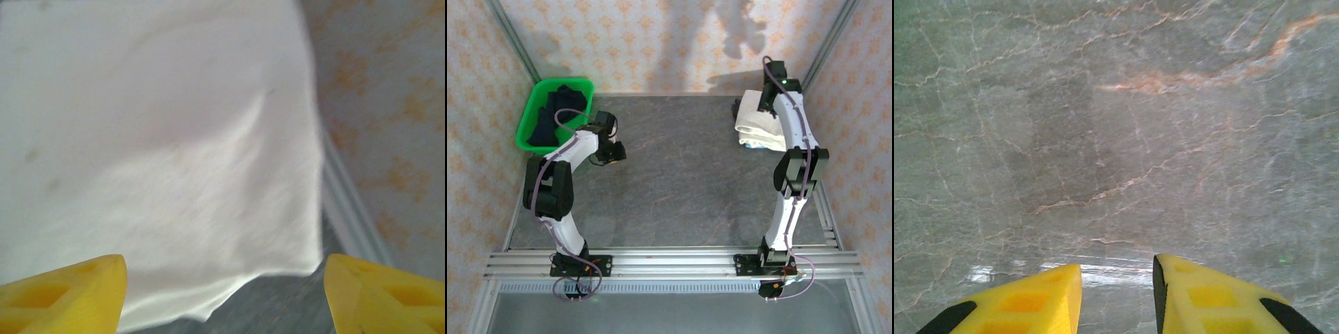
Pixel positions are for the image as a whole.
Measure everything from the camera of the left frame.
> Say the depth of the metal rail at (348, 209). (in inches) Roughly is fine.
14in.
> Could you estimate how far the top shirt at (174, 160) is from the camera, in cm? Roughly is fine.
20cm.
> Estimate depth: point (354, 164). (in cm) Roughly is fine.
38cm.
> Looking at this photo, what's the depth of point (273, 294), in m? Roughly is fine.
0.29m.
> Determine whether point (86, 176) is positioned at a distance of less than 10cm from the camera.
No.
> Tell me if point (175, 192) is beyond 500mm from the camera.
No.
